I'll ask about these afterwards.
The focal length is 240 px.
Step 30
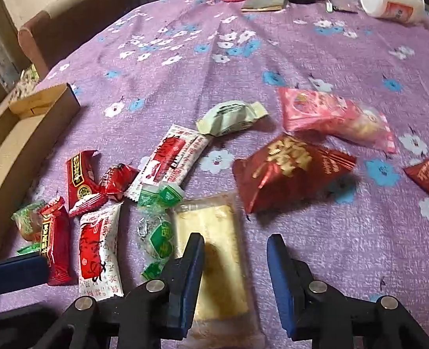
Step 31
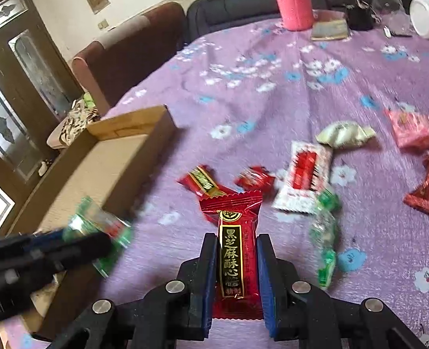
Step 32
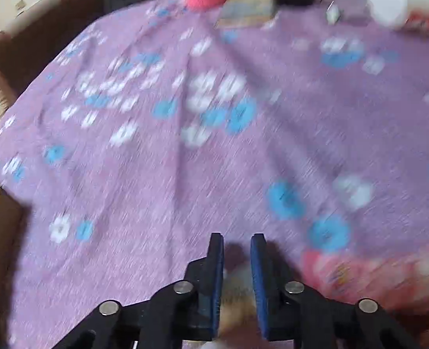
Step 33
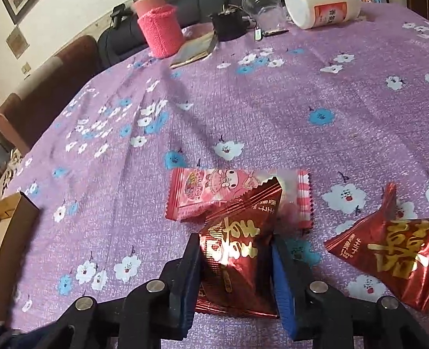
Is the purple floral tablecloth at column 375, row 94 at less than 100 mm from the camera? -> No
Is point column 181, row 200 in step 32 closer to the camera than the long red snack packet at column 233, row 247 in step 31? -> No
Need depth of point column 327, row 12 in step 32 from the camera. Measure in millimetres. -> 269 mm
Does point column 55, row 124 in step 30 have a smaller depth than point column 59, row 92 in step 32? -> Yes
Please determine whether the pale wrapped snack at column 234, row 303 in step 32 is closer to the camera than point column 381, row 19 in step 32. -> Yes
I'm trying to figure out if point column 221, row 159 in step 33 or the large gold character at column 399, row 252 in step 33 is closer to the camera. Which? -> The large gold character at column 399, row 252 in step 33
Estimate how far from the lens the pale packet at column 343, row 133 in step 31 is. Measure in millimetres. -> 188 mm
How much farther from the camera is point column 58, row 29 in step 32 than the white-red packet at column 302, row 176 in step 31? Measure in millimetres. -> 847 mm
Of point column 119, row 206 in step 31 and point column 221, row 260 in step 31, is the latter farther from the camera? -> No
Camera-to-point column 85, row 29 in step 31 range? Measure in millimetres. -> 2185 mm
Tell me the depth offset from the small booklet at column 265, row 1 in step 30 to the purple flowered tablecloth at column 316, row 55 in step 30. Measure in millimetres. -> -143 mm
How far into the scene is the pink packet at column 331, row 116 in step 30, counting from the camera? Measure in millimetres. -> 148 mm
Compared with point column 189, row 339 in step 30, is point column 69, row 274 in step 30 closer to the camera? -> No
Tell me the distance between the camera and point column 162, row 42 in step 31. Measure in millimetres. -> 1534 mm
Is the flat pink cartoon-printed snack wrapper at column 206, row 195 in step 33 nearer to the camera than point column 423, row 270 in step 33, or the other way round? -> Point column 423, row 270 in step 33
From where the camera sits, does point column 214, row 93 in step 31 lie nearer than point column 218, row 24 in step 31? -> Yes
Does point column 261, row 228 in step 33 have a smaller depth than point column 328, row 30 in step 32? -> Yes
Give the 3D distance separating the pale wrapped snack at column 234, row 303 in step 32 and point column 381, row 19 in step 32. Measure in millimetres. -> 383 mm
